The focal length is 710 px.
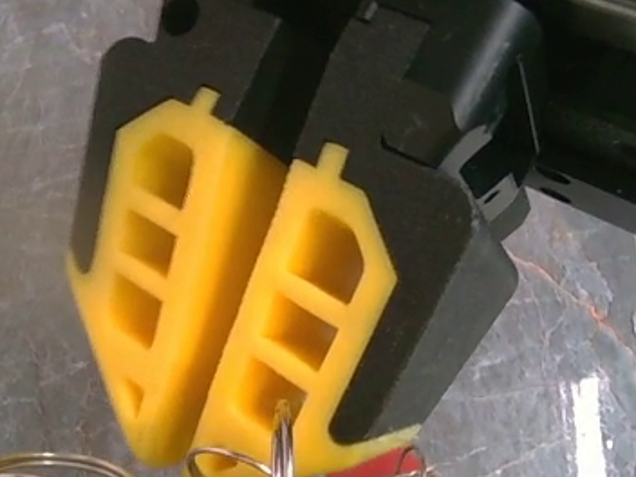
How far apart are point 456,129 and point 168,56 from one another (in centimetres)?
4.4

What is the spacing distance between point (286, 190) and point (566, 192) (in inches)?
2.31

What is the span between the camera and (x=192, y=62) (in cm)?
10.2

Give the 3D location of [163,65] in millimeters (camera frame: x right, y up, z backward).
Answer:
(-23, 25, -103)

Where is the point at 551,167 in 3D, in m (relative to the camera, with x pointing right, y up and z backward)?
(0.039, 0.012, -0.121)

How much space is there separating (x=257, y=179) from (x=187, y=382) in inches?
1.35

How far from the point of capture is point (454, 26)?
0.084m

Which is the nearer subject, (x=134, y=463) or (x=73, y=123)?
(x=134, y=463)

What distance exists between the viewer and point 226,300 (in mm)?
112

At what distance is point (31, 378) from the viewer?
0.272 m

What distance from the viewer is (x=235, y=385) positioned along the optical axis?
0.104 metres

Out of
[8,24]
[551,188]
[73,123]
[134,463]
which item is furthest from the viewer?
[8,24]

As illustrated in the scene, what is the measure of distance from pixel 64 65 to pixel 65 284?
13.1cm

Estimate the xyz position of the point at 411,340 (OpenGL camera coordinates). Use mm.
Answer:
(11, -13, -89)

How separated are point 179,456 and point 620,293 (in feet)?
0.772

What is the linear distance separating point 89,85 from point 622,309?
270 mm

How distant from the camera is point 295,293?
0.096 metres

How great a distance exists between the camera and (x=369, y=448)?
0.324 feet

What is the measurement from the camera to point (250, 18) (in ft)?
0.326

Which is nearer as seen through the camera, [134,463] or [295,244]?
[295,244]

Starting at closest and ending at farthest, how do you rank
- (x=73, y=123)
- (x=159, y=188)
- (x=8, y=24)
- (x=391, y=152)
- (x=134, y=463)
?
(x=391, y=152)
(x=159, y=188)
(x=134, y=463)
(x=73, y=123)
(x=8, y=24)

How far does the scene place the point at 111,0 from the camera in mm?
392

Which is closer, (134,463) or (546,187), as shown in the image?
(546,187)
